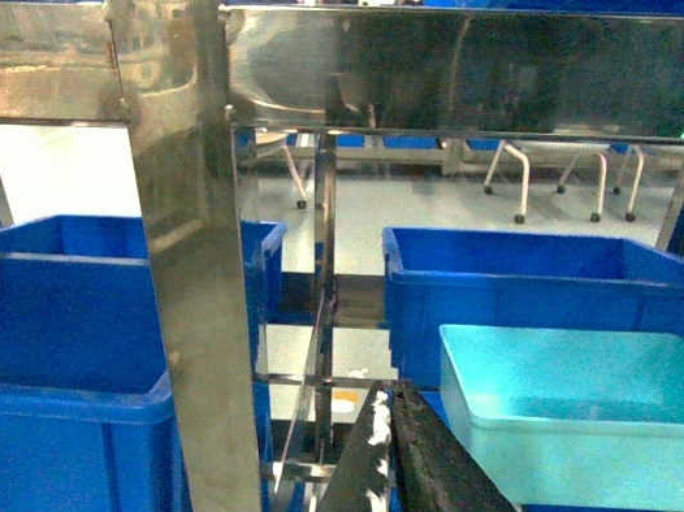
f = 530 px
How far does point x=138, y=469 lie from the point of view of this shot?
Options: 220 mm | 362 mm
-> 362 mm
Taking depth into account, what's the distance between point x=186, y=14 and point x=208, y=265?
Options: 54 mm | 86 mm
-> 86 mm
Which of these two is further from the camera: point x=376, y=406, point x=96, y=246?
Options: point x=376, y=406 | point x=96, y=246
-> point x=96, y=246
How far into the scene is point x=208, y=265, counting from the camera?
Options: 432 mm | 202 mm | 94 mm
-> 202 mm
How do point x=22, y=460 and point x=229, y=356 compare, which is closer to the camera?
Options: point x=22, y=460 | point x=229, y=356
-> point x=229, y=356
How far does point x=186, y=14 lie from the point of view of this shot?
Options: 168 mm | 270 mm
-> 168 mm
How much is the distance from point x=376, y=406 to point x=96, y=246?
Options: 358 mm | 604 mm | 1021 mm
-> 1021 mm
